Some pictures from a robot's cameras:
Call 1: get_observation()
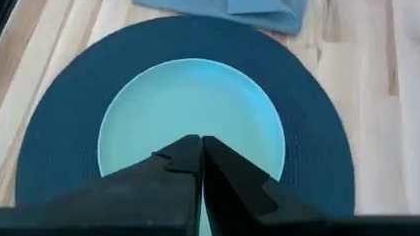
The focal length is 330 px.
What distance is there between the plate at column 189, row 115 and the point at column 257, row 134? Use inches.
3.1 inches.
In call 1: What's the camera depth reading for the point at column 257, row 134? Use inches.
14.6 inches.
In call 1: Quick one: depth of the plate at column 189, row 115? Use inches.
14.9 inches.
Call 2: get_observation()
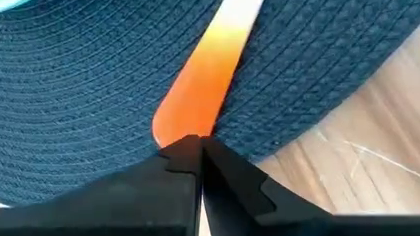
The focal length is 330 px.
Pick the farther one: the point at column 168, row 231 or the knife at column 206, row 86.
The knife at column 206, row 86.
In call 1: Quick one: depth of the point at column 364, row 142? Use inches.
15.1 inches.
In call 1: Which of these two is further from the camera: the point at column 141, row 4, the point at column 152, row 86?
The point at column 141, row 4.
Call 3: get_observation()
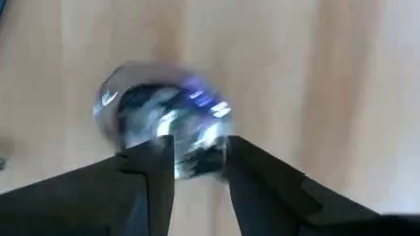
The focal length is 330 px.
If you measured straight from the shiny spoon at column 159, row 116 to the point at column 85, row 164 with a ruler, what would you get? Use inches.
1.6 inches.
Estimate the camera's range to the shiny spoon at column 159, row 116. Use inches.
4.5 inches.
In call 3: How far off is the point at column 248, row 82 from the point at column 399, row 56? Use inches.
3.0 inches.
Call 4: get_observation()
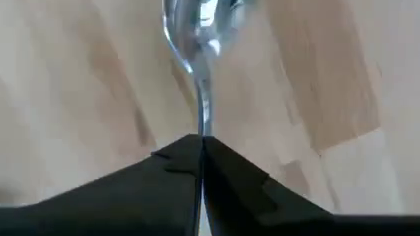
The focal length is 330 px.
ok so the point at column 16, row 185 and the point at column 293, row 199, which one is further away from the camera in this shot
The point at column 16, row 185.
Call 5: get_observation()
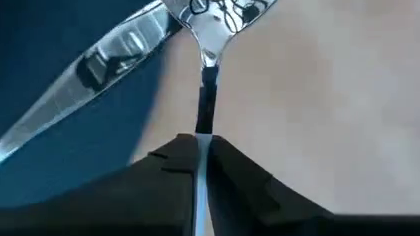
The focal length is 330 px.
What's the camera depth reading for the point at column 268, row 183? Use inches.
2.9 inches.
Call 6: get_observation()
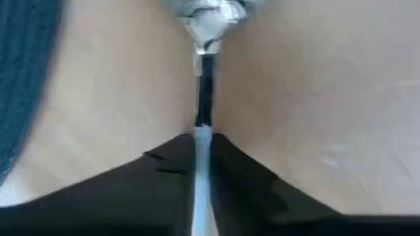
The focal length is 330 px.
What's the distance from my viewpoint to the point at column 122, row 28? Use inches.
3.7 inches.
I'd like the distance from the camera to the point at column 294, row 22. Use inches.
3.8 inches.
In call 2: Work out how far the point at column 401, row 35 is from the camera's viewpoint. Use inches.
4.0 inches.
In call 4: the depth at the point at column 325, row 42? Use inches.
5.1 inches.
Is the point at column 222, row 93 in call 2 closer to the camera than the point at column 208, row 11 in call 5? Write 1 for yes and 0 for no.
0
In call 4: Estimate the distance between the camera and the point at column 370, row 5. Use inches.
5.1 inches.
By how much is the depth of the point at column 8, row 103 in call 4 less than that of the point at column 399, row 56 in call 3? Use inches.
1.7 inches.
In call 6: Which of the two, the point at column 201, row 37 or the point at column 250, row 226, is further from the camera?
The point at column 201, row 37.
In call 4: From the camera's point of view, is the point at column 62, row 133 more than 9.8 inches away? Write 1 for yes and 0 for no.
0
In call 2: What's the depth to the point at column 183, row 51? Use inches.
4.9 inches.
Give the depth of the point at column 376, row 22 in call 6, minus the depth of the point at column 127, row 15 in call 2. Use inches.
-1.3 inches.
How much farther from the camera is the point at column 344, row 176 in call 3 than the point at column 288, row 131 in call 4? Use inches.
1.4 inches.
